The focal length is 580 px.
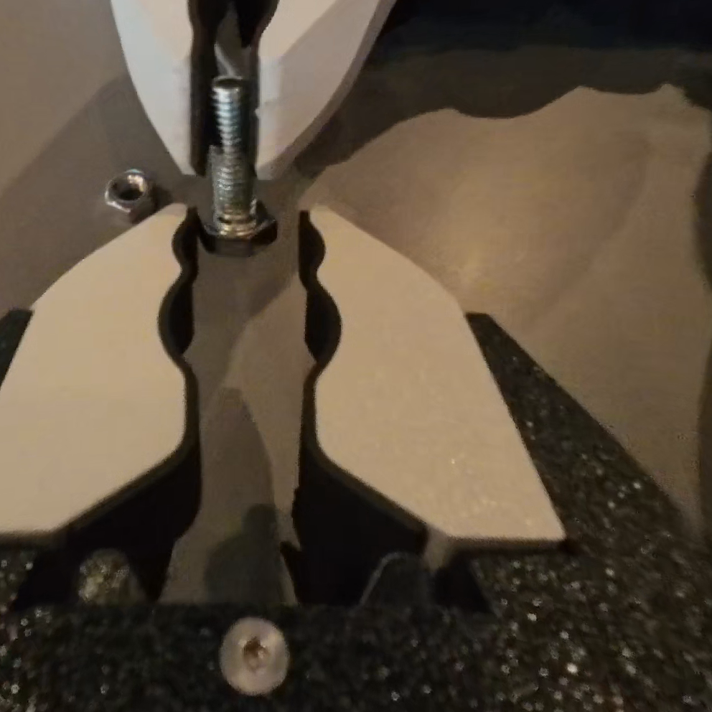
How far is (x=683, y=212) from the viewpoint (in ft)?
0.739

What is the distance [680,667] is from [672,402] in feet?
0.475

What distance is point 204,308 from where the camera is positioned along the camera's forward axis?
0.595 feet

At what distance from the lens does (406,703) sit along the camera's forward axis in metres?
0.054

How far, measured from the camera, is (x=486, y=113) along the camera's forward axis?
232mm

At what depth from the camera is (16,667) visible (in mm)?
50

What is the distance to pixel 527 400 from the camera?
0.287ft

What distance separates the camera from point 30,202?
185mm

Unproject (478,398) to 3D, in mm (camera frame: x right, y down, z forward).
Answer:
(16, 5, 86)

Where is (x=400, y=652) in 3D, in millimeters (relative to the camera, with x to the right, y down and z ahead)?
(3, 25, 57)

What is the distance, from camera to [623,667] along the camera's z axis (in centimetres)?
6.4

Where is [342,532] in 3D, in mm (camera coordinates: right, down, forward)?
(-3, 21, 79)

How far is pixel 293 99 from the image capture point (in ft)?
0.342
